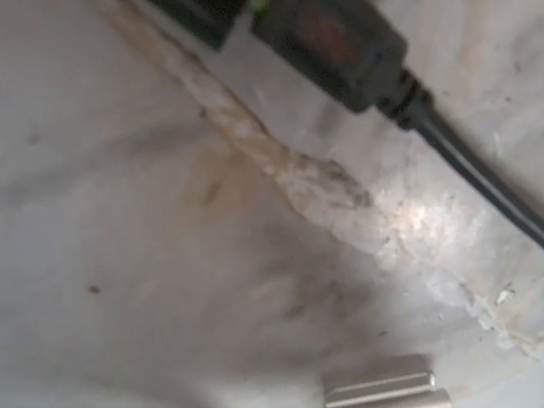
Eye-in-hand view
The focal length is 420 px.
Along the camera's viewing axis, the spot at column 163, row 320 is 8.3 cm out.
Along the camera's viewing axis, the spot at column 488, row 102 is 6.7 cm out.
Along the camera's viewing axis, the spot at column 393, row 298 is 8.4 cm out.
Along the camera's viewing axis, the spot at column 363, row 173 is 7.2 cm out.
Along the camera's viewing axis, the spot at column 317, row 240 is 7.7 cm out.
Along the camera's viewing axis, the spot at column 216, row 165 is 7.0 cm out.
